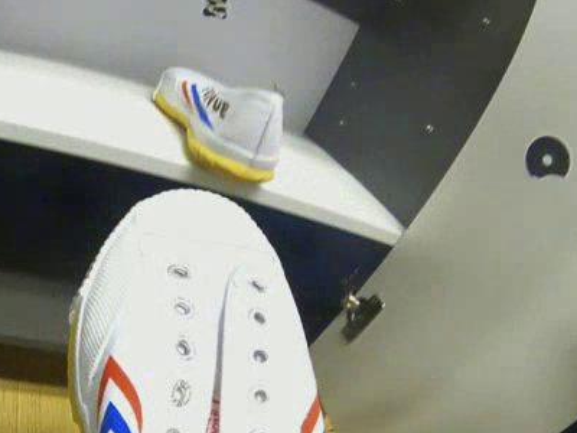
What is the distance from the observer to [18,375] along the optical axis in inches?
16.99

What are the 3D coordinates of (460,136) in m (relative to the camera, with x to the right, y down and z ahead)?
(0.180, -0.091, 0.440)

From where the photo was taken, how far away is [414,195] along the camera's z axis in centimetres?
48.3

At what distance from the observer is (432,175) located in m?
0.47

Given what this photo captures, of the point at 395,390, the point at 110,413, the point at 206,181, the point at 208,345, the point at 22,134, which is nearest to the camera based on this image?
the point at 110,413

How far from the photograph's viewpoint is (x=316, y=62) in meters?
0.61

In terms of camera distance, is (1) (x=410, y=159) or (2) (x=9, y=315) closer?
(2) (x=9, y=315)

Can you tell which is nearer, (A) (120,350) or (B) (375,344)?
(A) (120,350)

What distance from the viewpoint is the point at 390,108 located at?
53.4 cm

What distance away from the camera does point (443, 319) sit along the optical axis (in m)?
0.41

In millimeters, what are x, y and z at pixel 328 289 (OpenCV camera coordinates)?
(49, 93, 535)

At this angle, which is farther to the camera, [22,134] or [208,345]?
[22,134]

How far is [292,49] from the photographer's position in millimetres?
586

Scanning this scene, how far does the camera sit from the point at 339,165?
58.6 cm

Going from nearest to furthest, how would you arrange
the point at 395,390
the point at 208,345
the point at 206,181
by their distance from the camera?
the point at 208,345 < the point at 206,181 < the point at 395,390

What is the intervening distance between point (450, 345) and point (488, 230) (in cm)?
12.0

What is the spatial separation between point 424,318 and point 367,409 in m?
0.13

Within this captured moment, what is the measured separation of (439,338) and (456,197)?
14.7cm

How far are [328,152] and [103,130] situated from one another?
1.149 ft

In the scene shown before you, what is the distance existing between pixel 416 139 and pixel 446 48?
0.13 metres

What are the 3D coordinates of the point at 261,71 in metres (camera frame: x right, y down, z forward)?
(-0.022, -0.216, 0.590)

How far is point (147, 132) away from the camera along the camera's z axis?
355 millimetres

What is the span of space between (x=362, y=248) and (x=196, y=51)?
33.0 centimetres
